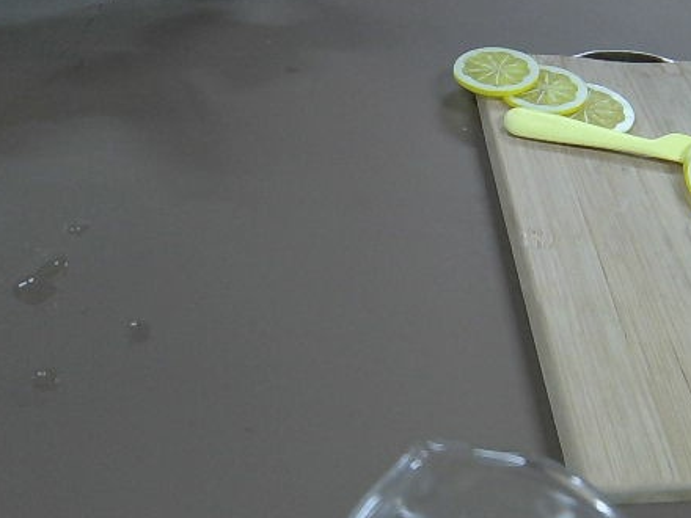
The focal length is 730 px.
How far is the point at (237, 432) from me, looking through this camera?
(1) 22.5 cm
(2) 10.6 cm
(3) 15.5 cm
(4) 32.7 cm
(4) 32.7 cm

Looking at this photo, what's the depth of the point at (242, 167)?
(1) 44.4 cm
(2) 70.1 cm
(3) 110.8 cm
(1) 44.4 cm

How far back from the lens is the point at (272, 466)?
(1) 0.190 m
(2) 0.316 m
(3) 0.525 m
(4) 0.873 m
(2) 0.316 m

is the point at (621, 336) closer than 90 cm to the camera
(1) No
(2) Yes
(2) Yes

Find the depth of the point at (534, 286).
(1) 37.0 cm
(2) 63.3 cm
(1) 37.0 cm

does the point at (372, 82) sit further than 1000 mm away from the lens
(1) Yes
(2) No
(2) No

